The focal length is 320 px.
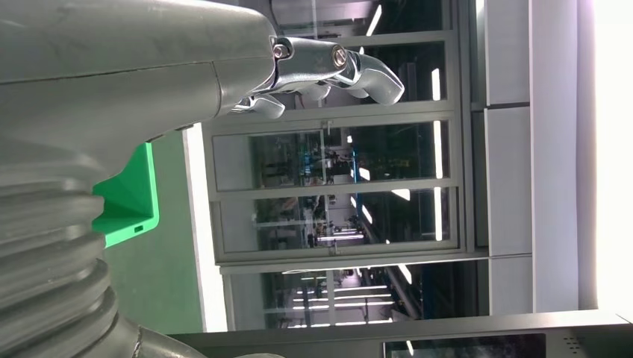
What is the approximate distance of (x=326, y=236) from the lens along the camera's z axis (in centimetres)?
272.7

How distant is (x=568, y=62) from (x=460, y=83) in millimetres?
667

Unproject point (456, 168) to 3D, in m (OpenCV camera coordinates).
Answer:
(1.085, -0.099, 2.512)

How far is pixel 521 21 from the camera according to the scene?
2214 mm

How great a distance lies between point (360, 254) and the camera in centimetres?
265.1

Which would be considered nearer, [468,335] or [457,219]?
[468,335]

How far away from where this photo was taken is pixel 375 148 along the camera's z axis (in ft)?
8.65

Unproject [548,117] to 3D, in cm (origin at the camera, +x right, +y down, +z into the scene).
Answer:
(152.6, -42.0, 210.8)

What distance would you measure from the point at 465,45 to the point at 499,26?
0.837 ft

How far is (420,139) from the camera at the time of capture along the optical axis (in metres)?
2.61

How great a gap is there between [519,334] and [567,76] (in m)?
2.32

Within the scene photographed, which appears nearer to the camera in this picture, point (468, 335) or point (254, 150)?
point (468, 335)

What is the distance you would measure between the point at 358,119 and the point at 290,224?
1.04 m

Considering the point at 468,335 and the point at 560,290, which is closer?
the point at 468,335

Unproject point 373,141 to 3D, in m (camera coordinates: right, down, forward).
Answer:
(0.454, -0.323, 2.631)

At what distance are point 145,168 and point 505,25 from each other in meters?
2.59

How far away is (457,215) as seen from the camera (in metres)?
2.54

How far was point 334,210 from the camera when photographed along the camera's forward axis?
2706 mm

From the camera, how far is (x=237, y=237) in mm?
2744

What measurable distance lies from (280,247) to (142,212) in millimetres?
2339

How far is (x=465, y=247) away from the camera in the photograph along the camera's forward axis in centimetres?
254.1
